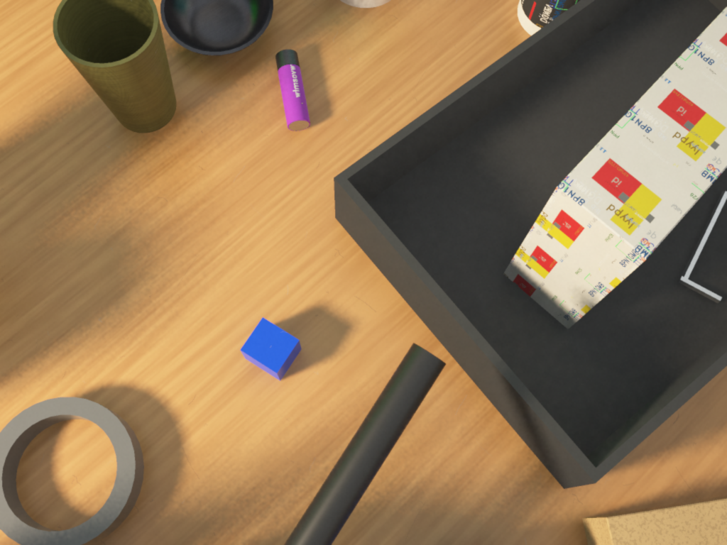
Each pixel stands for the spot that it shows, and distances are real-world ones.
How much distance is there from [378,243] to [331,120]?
139 mm

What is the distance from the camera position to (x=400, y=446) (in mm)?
567

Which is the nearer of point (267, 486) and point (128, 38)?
point (267, 486)

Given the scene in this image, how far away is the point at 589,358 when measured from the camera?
23.08 inches

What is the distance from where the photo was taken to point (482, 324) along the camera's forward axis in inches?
23.32

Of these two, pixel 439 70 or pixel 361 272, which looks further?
pixel 439 70

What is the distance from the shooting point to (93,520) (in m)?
0.525

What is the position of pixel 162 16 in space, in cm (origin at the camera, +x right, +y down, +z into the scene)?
(-16.2, -20.6, 64.4)

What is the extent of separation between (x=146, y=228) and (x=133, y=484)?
0.194 meters

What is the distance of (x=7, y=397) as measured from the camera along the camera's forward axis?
0.572 metres

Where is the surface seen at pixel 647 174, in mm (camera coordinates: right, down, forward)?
(161, -55, 452)

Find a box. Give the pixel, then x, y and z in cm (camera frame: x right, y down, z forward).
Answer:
(630,185), at (15.1, -4.9, 45.0)

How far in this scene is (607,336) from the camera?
0.591 m

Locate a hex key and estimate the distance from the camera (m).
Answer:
(699, 250), 0.608 m

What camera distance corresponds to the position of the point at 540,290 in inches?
22.66

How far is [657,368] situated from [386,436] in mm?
252

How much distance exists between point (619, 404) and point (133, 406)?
34.9 centimetres

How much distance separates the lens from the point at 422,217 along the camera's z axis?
0.617 meters

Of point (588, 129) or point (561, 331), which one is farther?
point (588, 129)
